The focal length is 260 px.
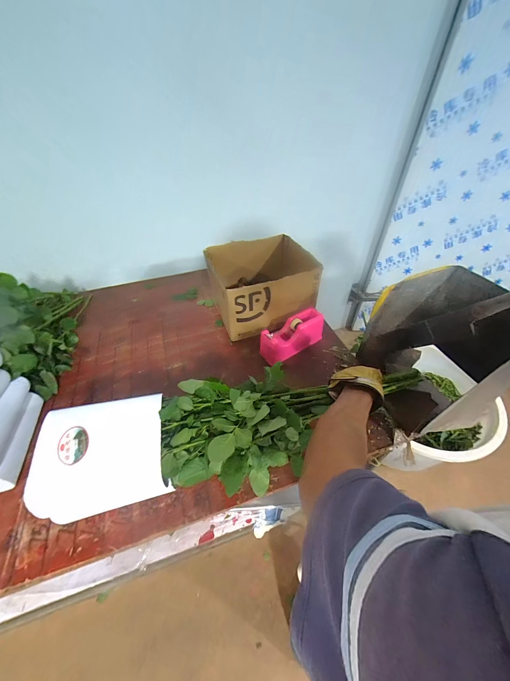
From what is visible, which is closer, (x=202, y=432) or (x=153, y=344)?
(x=202, y=432)

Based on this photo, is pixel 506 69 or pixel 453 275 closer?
pixel 453 275

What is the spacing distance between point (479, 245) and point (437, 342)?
950mm

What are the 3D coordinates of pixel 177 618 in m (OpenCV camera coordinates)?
(-0.276, 0.984, 0.929)

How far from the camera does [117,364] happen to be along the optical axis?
0.768 metres

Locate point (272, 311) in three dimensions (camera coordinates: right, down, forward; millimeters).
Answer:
(54, -87, 797)

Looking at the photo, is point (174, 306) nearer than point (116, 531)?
No

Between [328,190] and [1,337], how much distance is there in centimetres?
126.7

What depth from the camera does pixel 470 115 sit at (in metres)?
0.970

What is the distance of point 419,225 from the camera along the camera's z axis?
1.250m

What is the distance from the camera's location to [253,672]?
84.6cm

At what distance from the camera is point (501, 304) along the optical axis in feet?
1.204

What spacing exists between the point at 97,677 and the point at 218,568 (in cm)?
44.9

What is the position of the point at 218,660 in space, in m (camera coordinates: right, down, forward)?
(-0.120, 1.053, 0.863)

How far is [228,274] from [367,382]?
643mm

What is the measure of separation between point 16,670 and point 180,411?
114.0 cm

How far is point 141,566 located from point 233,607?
1.368ft

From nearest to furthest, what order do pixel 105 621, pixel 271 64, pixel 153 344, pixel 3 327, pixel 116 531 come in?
pixel 271 64 < pixel 116 531 < pixel 3 327 < pixel 153 344 < pixel 105 621

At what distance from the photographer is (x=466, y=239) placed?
4.188 feet

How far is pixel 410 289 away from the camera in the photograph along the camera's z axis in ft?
2.178

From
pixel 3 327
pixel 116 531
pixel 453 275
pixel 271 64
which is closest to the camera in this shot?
pixel 271 64

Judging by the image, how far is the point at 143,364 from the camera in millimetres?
767

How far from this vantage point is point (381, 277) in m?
1.472
